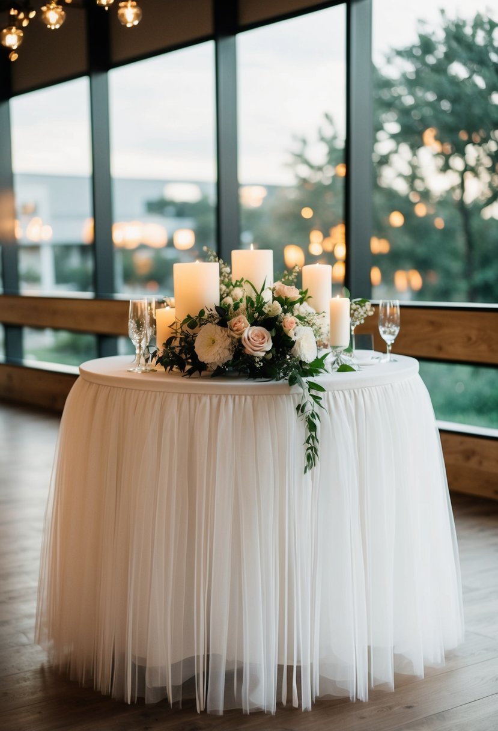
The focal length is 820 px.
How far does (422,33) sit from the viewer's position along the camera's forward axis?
36.0ft

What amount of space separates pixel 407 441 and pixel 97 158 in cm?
528

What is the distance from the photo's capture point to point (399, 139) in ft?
40.0

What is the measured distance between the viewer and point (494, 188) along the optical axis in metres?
11.0

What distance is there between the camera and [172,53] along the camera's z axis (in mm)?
6148

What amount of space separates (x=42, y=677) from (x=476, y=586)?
1.57 meters

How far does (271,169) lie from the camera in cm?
1512

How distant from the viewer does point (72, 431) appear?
240 cm

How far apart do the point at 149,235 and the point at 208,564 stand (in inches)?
589

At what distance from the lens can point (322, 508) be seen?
2162 mm

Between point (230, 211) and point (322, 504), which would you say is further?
point (230, 211)

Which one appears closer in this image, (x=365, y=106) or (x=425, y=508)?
(x=425, y=508)

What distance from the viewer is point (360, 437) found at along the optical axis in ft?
7.20

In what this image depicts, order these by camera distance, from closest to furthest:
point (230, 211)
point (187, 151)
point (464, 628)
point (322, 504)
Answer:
point (322, 504)
point (464, 628)
point (230, 211)
point (187, 151)

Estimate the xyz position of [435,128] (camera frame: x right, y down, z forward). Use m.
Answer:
(2.62, -3.34, 11.53)

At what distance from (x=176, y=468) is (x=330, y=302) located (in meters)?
0.72

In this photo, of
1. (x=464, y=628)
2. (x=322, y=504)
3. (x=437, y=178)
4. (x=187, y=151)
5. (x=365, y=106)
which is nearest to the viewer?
(x=322, y=504)

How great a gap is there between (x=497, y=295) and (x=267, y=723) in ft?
33.6

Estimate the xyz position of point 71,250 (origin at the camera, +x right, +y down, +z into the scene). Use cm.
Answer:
(-261, -169, 1206)

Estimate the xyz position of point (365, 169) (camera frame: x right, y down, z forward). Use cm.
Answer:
(68, -114, 475)

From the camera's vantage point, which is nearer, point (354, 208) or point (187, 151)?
point (354, 208)

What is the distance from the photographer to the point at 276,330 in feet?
7.10

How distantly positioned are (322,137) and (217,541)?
13378 millimetres
